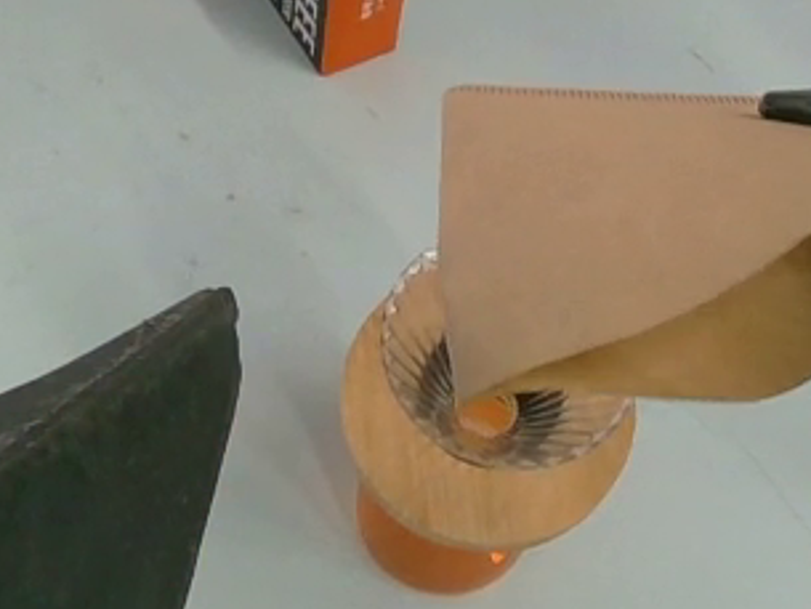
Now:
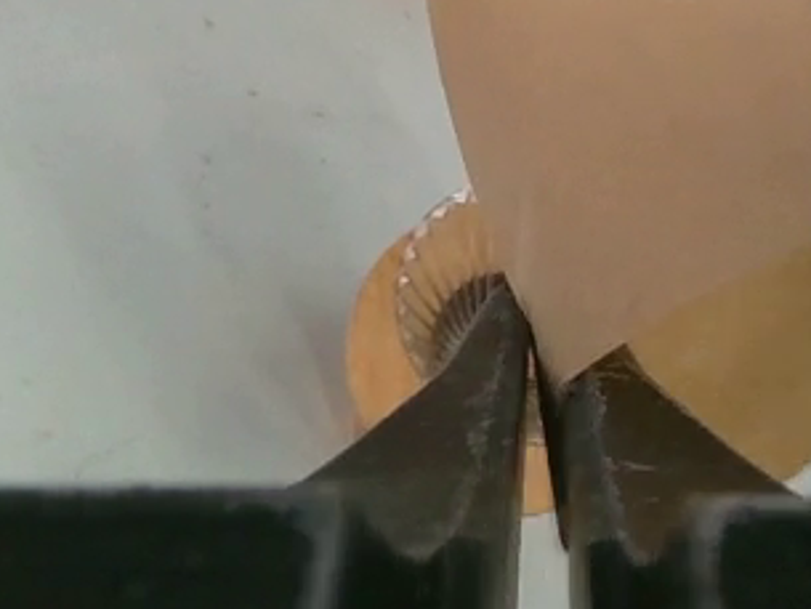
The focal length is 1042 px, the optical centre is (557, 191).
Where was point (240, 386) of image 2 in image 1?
[243, 473]
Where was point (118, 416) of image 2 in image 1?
hidden
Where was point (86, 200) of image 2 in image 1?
[80, 312]
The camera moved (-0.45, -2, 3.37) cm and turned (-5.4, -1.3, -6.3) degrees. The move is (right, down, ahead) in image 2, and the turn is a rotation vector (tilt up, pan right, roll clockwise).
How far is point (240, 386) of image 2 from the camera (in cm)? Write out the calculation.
Same point in image 1: (243, 473)
Lens distortion: small
With the camera's turn undone = (243, 473) rotated by (5.4, 1.3, 6.3) degrees = (251, 335)
Disparity in y = 335 − 386 = -51 px
Pixels from centre = 335 − 191 = 144 px
Depth = (focal length × move down − pixels from centre × move ahead) ÷ disparity = (1042 × (-2) − 144 × 3.37) ÷ (-51) = (-2084 − 485.28) ÷ (-51) = -2569.28 ÷ (-51) = 50.4 cm
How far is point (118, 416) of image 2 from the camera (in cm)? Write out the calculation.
Same point in image 1: hidden, so can't triangulate
Depth ≈ 47.9 cm
